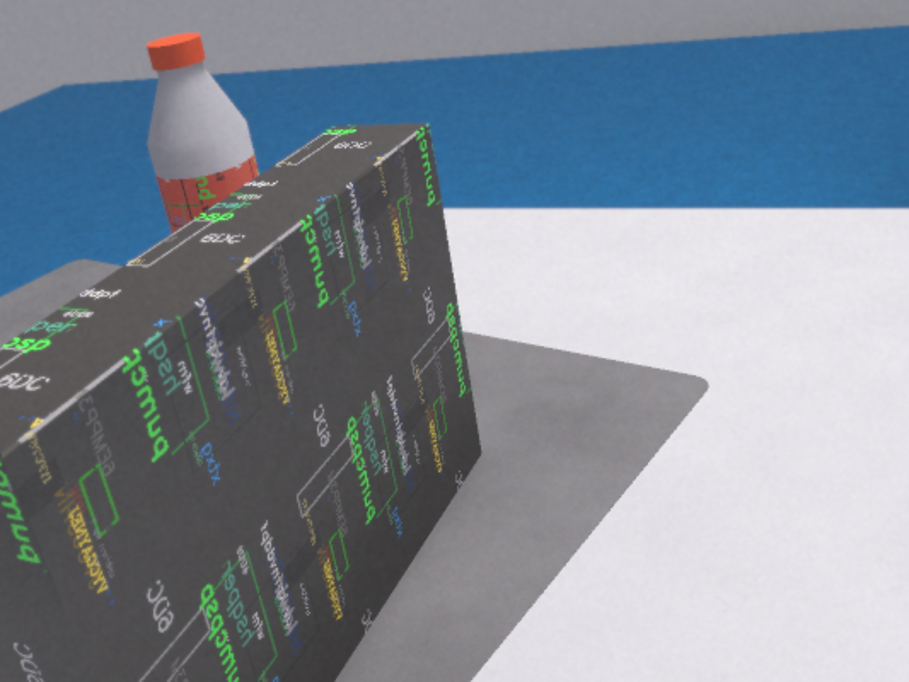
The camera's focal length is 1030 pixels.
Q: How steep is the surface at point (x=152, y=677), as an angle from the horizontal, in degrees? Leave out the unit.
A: 90
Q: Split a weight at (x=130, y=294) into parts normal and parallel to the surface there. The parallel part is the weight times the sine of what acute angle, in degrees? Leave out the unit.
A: 0
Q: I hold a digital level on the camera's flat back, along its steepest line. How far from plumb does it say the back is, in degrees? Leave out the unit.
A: 28
